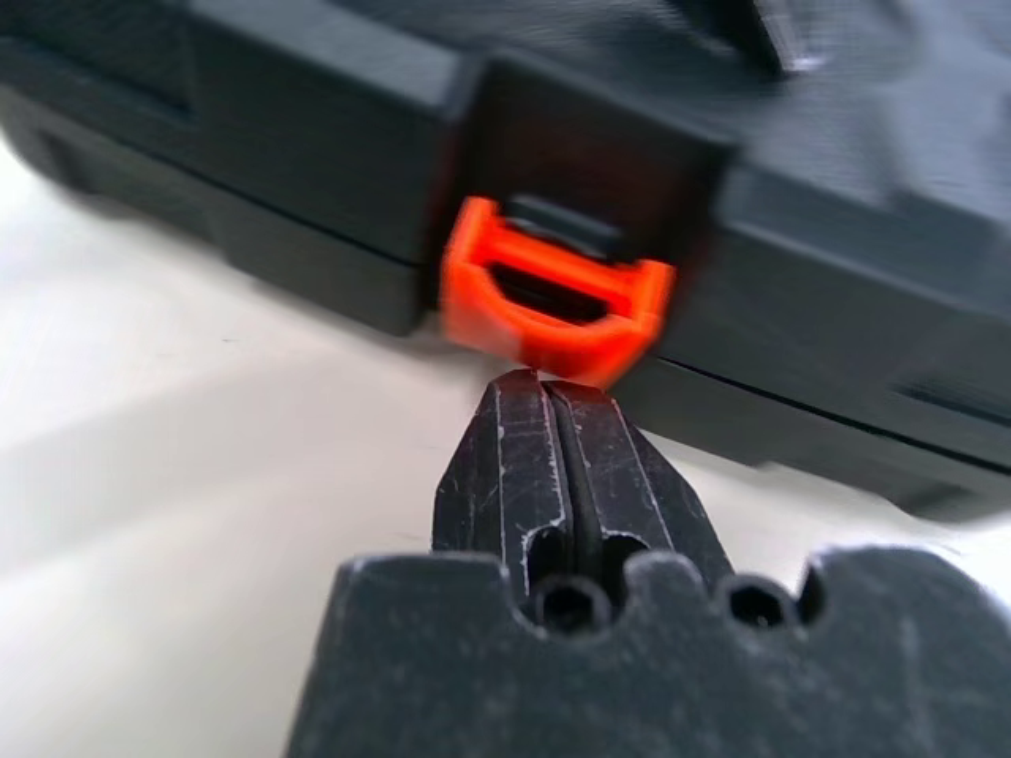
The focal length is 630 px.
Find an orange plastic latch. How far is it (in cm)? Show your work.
Location: (588, 354)
Edge pixels: (526, 363), (567, 250)
Size in pixels = √((567 − 526)² + (363 − 250)²) = 120 px
Real size ≈ 1.8 cm
Depth = focal length × real size ÷ size in pixels = 630 × 1.8 ÷ 120 = 9.4 cm
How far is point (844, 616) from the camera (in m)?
0.049
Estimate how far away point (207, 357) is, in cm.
12.3
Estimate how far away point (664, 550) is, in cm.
6.0
